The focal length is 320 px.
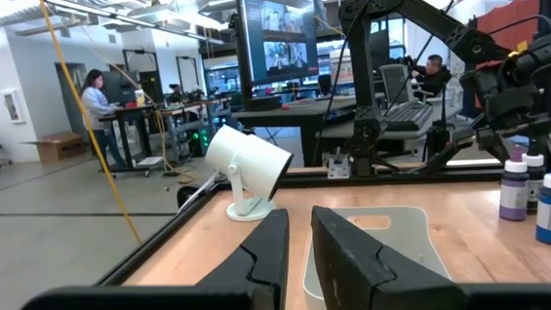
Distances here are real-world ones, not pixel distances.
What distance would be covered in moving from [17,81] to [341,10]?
574.2 centimetres

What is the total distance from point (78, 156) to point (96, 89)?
7.392 ft

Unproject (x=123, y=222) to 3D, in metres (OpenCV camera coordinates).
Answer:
(-1.313, 0.584, 2.670)

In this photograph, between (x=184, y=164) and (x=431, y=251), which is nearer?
(x=431, y=251)

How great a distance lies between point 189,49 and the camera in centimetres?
520.1

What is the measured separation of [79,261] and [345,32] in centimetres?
227.6

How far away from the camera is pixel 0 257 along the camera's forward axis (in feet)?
7.352

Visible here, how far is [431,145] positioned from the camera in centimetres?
81.3

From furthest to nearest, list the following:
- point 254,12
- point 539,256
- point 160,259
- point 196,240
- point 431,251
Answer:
point 254,12 → point 196,240 → point 160,259 → point 539,256 → point 431,251

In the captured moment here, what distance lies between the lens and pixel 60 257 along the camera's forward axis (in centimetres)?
216.2

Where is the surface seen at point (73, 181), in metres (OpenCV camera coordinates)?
(-2.655, 0.352, 4.051)

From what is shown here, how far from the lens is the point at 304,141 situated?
1.208 meters

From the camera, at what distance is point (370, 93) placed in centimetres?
71.3

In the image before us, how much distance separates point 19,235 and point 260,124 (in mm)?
2601

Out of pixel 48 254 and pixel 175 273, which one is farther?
pixel 48 254

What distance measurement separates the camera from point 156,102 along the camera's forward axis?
381.4cm

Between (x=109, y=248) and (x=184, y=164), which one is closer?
(x=109, y=248)

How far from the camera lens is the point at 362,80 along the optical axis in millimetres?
713

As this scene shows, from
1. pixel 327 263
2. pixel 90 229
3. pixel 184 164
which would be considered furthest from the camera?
pixel 184 164

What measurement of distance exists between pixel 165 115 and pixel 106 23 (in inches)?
88.93

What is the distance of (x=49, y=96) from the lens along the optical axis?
506.5cm

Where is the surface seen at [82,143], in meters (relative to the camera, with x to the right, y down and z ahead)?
(-3.303, -0.193, 5.286)

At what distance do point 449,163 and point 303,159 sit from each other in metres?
0.545
